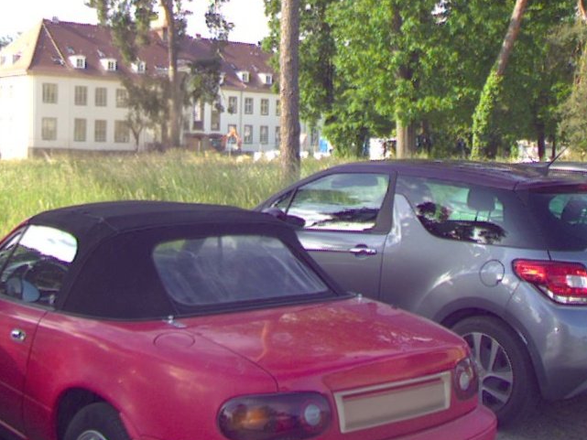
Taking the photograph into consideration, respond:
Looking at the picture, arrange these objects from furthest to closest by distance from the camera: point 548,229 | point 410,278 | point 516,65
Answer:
point 516,65 > point 410,278 > point 548,229

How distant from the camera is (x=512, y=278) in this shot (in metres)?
5.15

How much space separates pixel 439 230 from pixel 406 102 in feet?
131

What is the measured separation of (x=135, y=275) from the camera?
16.0 feet

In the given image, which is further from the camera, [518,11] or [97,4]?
[97,4]

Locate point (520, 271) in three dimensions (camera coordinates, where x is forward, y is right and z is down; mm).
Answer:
(5185, 1258, 266)

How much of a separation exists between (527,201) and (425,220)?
625 mm

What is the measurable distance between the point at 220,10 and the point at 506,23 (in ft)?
63.9

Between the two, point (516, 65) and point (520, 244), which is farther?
point (516, 65)

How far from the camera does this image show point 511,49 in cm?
4297

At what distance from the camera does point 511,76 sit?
4455 cm

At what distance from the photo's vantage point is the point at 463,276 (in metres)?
5.37

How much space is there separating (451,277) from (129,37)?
2038 inches

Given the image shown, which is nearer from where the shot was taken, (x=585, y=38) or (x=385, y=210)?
(x=385, y=210)

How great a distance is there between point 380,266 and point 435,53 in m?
38.6

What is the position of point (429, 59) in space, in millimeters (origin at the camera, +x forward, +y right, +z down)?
(45942, 6833, -7807)

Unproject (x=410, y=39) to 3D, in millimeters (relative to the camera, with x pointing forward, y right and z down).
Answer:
(48401, 6230, -9276)

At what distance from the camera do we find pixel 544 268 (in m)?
5.12

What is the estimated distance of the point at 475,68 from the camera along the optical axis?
146 ft

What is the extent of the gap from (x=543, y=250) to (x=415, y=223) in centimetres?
86

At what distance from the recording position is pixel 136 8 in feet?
181

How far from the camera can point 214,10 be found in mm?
55476

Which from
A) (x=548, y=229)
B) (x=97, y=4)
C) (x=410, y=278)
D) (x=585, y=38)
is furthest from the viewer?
(x=97, y=4)
